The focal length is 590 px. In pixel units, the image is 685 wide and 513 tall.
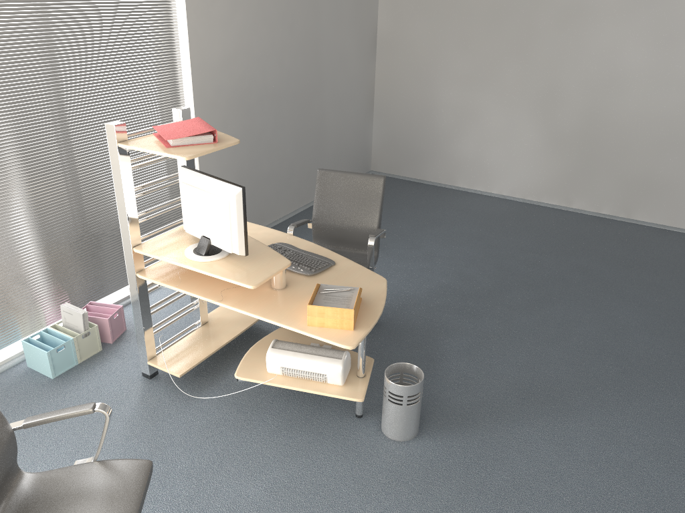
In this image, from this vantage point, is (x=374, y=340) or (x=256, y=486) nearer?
(x=256, y=486)

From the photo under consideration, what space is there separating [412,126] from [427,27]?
1.12m

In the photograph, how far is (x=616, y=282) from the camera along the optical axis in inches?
196

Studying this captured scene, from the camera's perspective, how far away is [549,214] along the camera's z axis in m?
6.40

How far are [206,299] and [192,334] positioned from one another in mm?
854

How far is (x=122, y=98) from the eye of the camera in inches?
161

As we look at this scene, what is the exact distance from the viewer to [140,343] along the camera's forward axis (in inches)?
140

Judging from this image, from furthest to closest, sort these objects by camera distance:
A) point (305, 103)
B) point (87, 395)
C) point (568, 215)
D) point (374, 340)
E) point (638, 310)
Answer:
point (568, 215)
point (305, 103)
point (638, 310)
point (374, 340)
point (87, 395)

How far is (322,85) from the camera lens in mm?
6143

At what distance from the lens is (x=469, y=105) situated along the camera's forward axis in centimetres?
666

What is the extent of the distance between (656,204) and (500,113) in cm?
186

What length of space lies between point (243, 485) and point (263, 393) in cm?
72

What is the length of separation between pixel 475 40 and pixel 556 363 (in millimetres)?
3916

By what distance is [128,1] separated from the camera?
3.96 m

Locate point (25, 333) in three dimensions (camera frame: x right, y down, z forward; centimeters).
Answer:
(-206, 50, 386)

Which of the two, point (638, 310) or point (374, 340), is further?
point (638, 310)

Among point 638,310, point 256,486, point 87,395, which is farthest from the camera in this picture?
point 638,310

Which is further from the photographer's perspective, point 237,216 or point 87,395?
point 87,395

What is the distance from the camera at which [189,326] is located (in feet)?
12.8

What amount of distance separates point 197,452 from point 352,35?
4.87 metres

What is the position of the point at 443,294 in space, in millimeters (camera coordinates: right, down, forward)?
(798, 305, 4700)

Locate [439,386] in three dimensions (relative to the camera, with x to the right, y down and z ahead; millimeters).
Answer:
(597, 798, 3639)

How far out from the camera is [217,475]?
295 cm
